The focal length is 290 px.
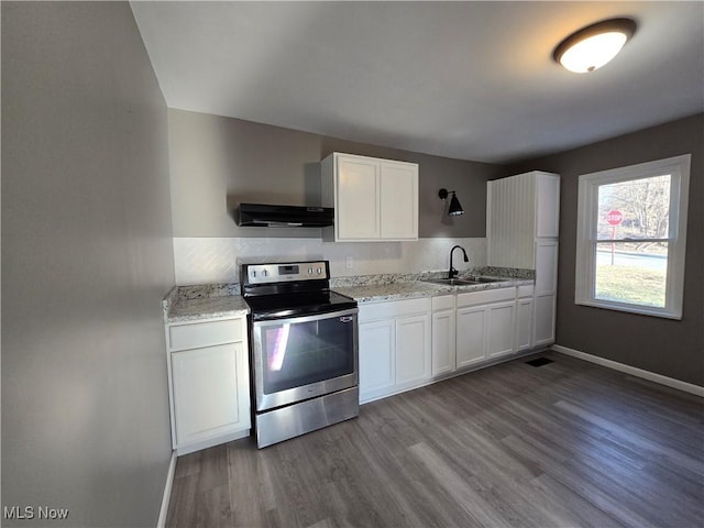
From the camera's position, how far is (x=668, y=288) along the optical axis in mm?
2689

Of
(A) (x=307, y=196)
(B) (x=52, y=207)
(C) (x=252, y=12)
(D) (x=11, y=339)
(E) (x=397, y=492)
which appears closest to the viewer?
(D) (x=11, y=339)

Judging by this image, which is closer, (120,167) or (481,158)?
(120,167)

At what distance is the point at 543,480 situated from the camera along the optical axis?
166 centimetres

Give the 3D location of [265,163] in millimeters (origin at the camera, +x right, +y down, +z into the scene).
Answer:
(-770, -897, 2578)

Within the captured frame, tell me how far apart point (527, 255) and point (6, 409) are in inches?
156

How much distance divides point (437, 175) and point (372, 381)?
2494mm

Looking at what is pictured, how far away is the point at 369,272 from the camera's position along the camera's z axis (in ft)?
10.2

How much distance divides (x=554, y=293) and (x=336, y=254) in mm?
2764

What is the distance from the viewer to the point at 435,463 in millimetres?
1801

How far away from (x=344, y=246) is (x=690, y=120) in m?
3.21

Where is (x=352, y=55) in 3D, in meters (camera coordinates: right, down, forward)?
(0.00, -1.17, 1.62)

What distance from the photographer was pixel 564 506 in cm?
149

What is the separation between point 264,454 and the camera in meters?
1.91

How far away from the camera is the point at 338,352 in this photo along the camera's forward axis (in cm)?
224

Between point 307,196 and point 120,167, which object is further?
point 307,196

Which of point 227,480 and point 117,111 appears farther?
point 227,480

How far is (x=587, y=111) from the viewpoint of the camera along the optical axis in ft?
7.79

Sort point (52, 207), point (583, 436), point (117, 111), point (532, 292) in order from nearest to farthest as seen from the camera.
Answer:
1. point (52, 207)
2. point (117, 111)
3. point (583, 436)
4. point (532, 292)

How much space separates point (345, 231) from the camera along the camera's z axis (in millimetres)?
2596

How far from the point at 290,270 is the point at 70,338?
75.4 inches

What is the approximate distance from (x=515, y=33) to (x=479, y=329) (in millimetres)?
2455

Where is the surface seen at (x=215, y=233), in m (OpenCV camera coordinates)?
(-1.15, -0.25, 2.43)
